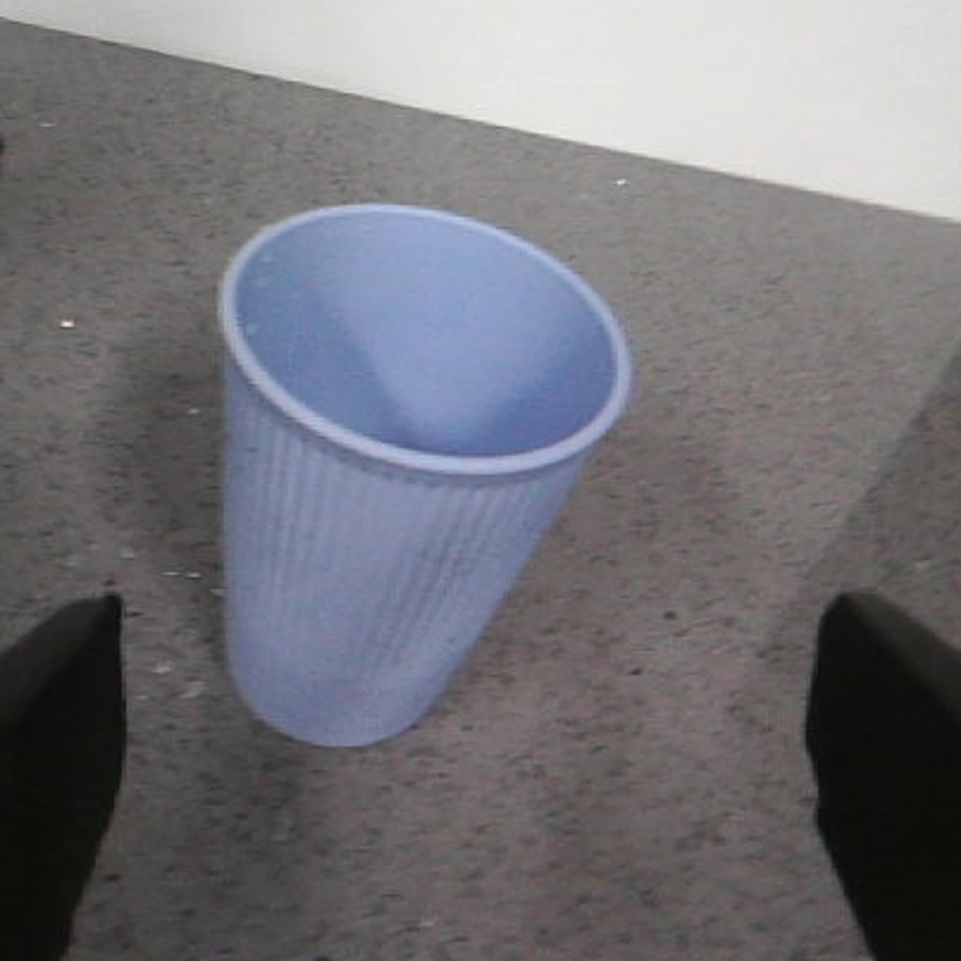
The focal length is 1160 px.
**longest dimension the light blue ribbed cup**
11.4 centimetres

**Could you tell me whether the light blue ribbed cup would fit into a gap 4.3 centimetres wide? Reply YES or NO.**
NO

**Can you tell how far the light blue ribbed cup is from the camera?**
19.8 centimetres

